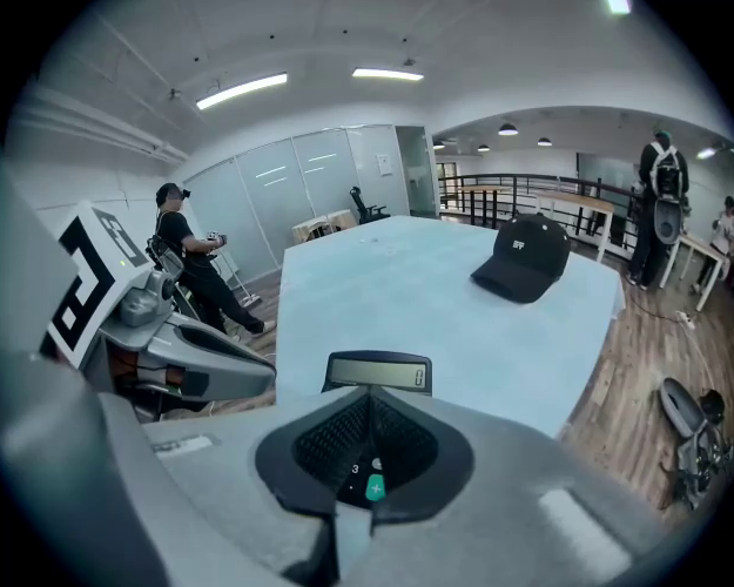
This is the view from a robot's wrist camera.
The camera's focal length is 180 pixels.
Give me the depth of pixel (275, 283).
~289 centimeters
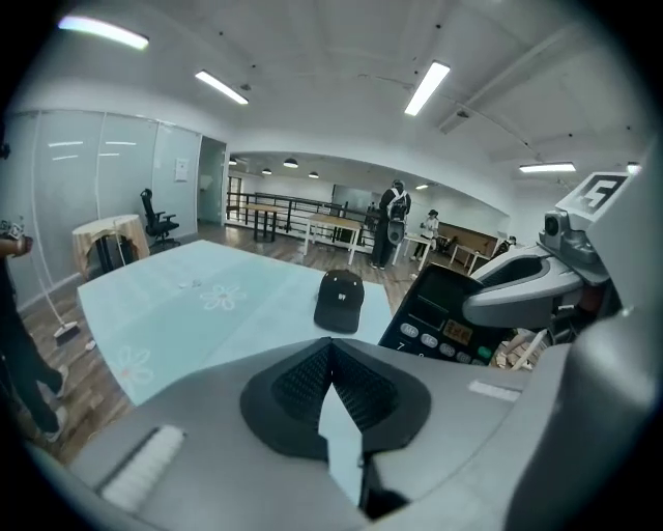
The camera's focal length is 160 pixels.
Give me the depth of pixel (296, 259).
~273 centimeters
